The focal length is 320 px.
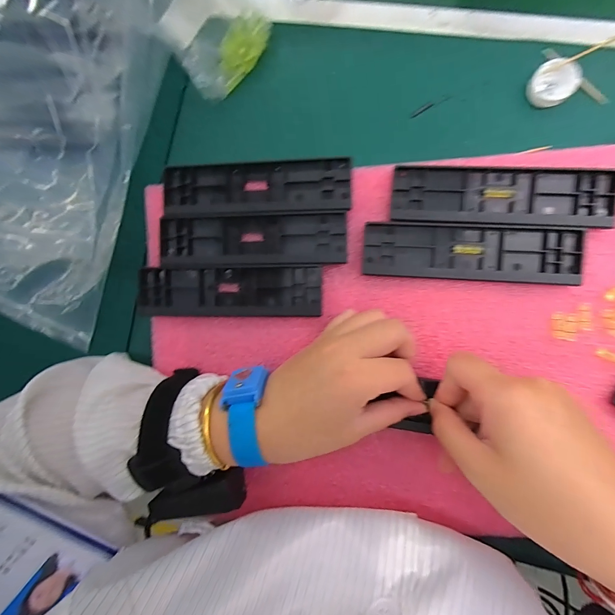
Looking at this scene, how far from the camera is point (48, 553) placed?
8.39 inches

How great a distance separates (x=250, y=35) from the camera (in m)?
0.282

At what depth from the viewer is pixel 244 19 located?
0.914 ft

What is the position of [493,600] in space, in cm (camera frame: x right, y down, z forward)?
(11.0, 17.4, 18.8)

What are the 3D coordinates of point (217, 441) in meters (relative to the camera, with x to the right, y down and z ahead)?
(-0.061, 0.091, 0.220)

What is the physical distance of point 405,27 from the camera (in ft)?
0.892

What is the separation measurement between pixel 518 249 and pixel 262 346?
0.216m

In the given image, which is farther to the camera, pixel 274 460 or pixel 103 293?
pixel 103 293

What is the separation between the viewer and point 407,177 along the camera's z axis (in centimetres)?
24.8

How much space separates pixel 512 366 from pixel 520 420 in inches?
3.45

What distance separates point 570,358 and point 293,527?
0.236 metres

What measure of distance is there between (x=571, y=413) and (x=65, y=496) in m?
0.343

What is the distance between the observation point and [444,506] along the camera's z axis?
25.2cm

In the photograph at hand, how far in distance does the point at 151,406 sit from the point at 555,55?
0.413 metres

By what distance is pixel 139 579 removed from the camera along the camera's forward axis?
0.191 m

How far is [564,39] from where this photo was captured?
0.813 ft

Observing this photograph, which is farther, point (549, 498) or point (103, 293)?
point (103, 293)

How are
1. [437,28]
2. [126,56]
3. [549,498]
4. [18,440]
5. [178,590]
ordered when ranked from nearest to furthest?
1. [549,498]
2. [178,590]
3. [18,440]
4. [437,28]
5. [126,56]

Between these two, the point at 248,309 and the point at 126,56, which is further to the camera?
the point at 126,56

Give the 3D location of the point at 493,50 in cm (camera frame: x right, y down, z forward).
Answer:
(15.3, -21.2, 26.1)

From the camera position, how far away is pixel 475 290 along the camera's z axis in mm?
246

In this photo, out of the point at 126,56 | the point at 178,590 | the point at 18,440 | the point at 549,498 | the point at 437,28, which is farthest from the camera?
the point at 126,56

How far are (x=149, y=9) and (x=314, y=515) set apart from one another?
41.7cm
